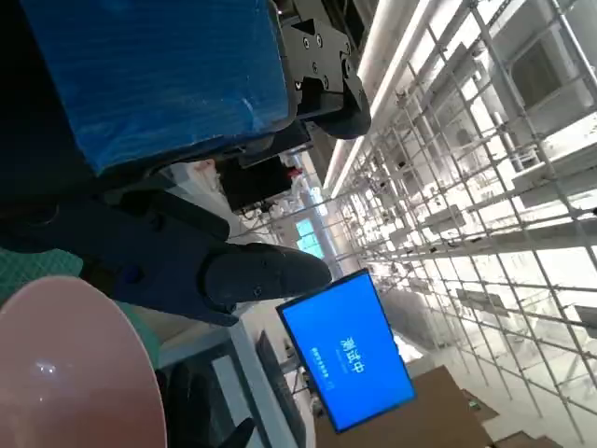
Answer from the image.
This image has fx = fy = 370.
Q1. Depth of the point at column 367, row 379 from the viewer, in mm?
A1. 1373 millimetres or so.

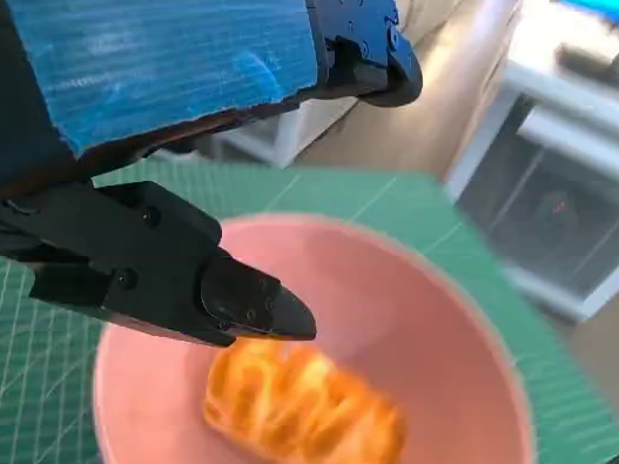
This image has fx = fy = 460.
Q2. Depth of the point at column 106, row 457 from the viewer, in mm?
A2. 157 millimetres or so.

